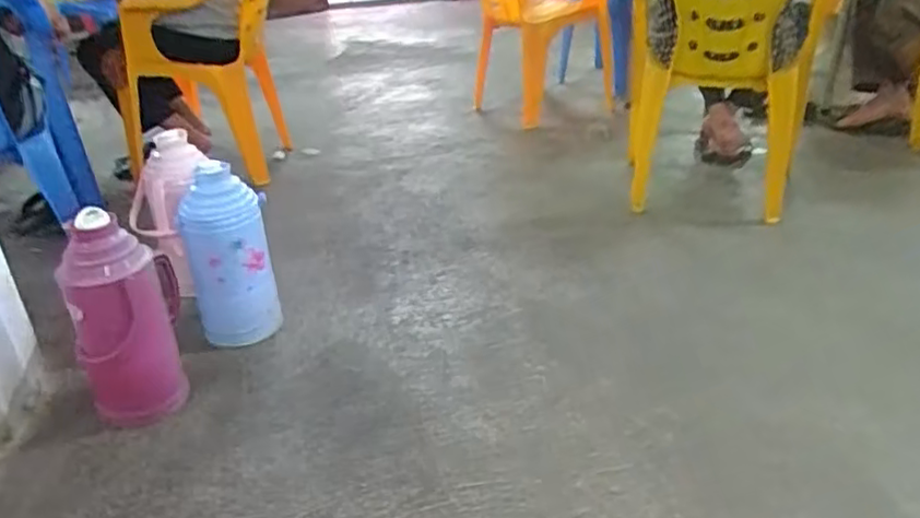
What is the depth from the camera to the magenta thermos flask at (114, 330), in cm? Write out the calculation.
Opposite edges: (96, 207), (154, 420)
Real size across the view ≈ 39.7 cm
Size in pixels = √((154 - 96)² + (420 - 207)²) = 221 px
Focal length ≈ 710 px
Depth = focal length · real size / size in pixels = 710 · 39.7 / 221 = 127.5 cm
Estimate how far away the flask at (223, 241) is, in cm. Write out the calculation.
Opposite edges: (212, 160), (241, 347)
Real size across the view ≈ 39.9 cm
Size in pixels = √((241 - 212)² + (347 - 160)²) = 189 px
Depth = focal length · real size / size in pixels = 710 · 39.9 / 189 = 149.9 cm
